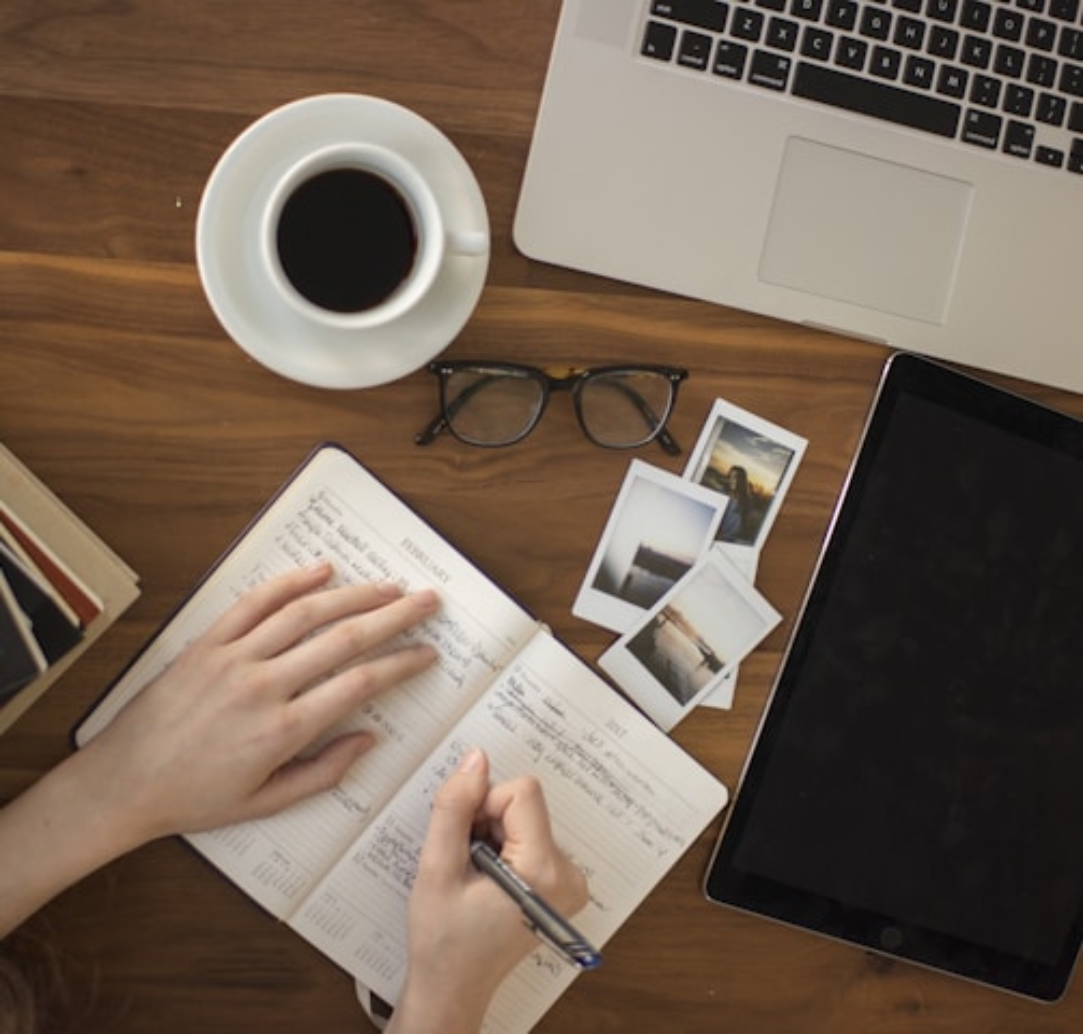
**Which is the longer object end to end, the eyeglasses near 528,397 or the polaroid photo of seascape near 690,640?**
eyeglasses

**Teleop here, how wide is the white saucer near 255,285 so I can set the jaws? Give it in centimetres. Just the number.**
14.3

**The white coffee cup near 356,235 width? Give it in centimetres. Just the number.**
9.2

